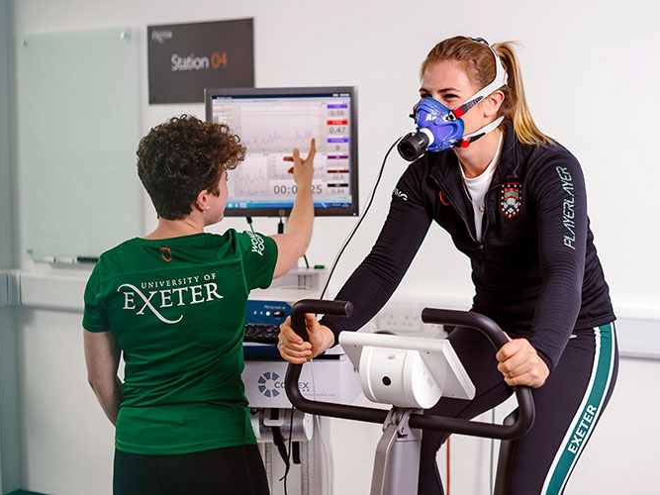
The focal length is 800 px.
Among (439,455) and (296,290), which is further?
(439,455)

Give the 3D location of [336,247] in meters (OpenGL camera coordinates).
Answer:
(0.02, 0.00, -2.84)

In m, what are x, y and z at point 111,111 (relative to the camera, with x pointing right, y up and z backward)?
(-0.85, 0.53, -3.10)

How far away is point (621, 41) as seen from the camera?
2424 mm

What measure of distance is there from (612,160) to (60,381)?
2.33 m

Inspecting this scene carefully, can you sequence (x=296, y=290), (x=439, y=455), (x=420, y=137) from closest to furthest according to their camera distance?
(x=420, y=137)
(x=296, y=290)
(x=439, y=455)

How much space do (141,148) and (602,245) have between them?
1.45 meters

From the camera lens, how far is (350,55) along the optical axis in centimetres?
275

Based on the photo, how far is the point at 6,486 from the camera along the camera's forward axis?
11.2 ft

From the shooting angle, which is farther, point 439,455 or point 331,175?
point 439,455

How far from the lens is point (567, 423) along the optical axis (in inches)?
63.7

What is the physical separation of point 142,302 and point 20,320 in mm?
1983

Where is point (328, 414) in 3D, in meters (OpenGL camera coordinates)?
(0.00, -0.29, -1.38)

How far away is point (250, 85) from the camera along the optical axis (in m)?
2.90

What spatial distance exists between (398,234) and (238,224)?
1278 mm

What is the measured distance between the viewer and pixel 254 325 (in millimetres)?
2031

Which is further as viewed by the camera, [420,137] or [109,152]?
[109,152]

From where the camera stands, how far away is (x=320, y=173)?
2278mm

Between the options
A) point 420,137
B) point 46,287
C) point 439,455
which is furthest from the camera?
point 46,287

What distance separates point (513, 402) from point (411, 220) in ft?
3.67

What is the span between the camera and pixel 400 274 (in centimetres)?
177

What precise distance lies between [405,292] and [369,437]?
558mm

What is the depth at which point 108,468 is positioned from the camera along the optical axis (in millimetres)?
3281
